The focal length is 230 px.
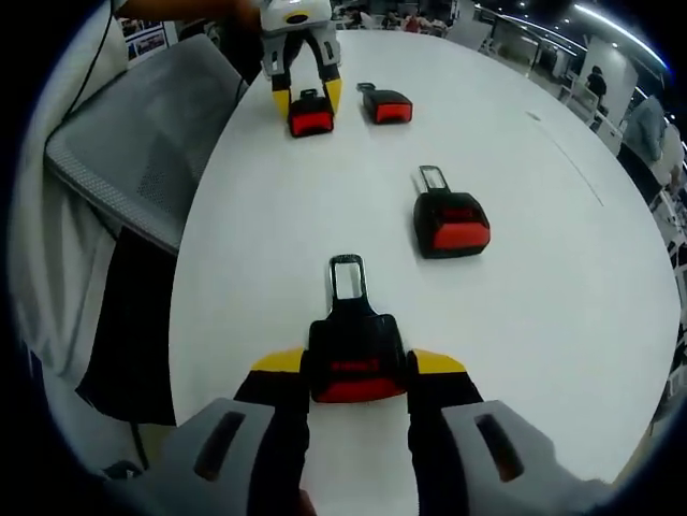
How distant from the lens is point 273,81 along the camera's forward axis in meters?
0.202

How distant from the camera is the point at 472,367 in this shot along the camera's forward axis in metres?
0.126

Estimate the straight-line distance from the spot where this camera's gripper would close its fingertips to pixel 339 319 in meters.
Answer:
0.028

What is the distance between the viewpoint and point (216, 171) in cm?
22.2

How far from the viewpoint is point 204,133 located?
27.1 centimetres

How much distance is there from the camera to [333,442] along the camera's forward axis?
105 mm

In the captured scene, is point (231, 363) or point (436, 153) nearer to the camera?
point (231, 363)

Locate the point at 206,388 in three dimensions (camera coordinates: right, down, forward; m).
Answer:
(-0.099, 0.090, 0.116)

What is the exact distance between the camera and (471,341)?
5.29 inches

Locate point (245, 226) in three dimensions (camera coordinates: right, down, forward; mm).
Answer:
(-90, -27, 181)

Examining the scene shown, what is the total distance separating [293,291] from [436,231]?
10.6cm

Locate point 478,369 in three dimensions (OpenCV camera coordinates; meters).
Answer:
(0.088, 0.076, 0.125)

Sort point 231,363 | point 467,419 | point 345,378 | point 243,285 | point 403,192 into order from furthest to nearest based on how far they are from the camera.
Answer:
point 403,192 > point 243,285 > point 231,363 > point 345,378 > point 467,419

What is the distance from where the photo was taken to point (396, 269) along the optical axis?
0.161 m

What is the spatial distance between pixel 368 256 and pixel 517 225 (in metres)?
0.160

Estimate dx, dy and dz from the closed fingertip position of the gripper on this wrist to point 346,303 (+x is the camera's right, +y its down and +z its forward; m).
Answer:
(-0.006, -0.034, 0.011)

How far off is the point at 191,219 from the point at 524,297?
0.314m

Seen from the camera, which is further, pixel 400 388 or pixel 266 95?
pixel 266 95

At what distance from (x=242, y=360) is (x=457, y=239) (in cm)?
17.0

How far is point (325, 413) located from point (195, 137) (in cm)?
38.0

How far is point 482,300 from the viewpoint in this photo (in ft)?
0.487

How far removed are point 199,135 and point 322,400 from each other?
37.7 centimetres

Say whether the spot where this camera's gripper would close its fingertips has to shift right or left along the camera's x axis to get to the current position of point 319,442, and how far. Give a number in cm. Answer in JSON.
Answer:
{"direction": "left", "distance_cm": 2.3}

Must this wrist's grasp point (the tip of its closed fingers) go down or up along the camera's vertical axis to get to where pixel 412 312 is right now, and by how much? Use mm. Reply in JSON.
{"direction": "up", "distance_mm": 26}

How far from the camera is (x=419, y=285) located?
155 mm

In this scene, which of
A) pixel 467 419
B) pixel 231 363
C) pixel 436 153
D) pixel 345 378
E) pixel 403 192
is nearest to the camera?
pixel 467 419

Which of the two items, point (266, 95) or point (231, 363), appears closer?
point (231, 363)
